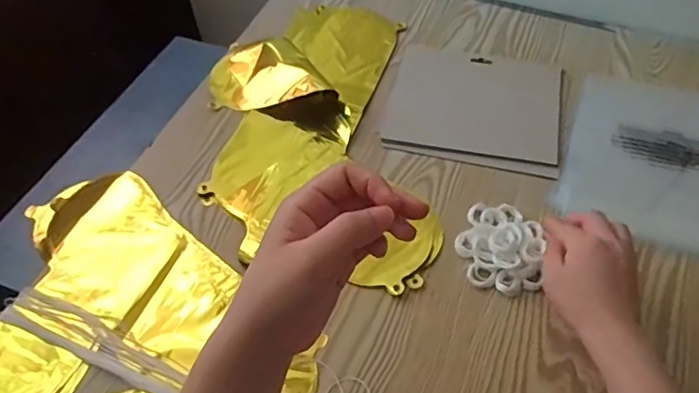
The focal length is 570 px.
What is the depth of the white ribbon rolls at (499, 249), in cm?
53.4
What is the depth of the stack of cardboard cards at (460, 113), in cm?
65.1
